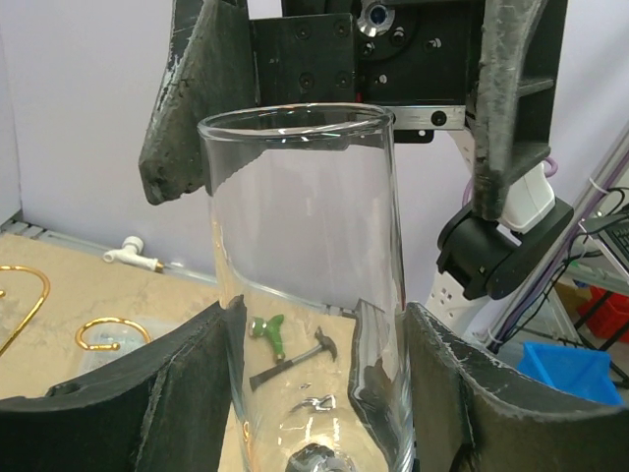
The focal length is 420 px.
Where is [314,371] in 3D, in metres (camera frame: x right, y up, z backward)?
(0.000, -0.033, -0.102)

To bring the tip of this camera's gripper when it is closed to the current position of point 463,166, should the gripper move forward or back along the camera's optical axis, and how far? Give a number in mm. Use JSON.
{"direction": "forward", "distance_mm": 586}

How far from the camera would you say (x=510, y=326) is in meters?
0.89

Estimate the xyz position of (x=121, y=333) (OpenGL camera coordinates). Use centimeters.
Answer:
(-30.4, -15.5, -68.8)

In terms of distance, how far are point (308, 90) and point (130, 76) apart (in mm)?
680

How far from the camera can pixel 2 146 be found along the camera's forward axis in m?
0.80

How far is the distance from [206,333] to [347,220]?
0.05m

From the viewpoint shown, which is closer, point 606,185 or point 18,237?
point 606,185

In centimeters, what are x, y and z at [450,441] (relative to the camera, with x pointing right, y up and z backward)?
(2.6, -3.9, -7.8)

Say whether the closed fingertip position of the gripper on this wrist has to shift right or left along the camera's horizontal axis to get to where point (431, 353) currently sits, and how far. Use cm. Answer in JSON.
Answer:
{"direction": "right", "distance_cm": 2.4}

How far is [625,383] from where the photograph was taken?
210.9cm

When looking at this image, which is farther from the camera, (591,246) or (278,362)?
(591,246)

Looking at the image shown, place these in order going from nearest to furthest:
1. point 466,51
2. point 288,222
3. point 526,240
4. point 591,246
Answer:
1. point 288,222
2. point 466,51
3. point 526,240
4. point 591,246

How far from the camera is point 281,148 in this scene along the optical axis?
0.277 feet

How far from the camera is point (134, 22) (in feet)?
2.25

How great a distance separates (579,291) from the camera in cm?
224.9

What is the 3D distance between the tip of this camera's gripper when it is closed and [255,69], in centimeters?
9.4

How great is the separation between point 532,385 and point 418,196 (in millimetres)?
726

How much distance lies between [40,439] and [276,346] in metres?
0.06

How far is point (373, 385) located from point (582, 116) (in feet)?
2.46

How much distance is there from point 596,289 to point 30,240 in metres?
2.52

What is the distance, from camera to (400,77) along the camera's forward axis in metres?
0.16

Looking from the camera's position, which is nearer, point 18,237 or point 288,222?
point 288,222

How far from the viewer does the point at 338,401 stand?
10.3 cm

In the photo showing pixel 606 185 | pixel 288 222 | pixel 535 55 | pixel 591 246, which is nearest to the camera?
pixel 288 222

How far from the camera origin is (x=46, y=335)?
2.243ft

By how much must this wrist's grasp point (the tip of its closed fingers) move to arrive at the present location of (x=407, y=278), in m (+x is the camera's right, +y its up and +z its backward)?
(0.195, -0.065, -0.734)
